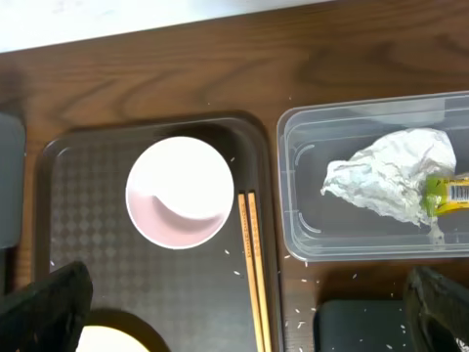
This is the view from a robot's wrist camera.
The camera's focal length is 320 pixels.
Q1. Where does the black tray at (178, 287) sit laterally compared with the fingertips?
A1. Left 7.8 centimetres.

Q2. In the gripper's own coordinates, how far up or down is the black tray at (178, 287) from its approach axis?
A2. Down 20.6 centimetres.

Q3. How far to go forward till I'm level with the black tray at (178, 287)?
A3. 21.2 centimetres.

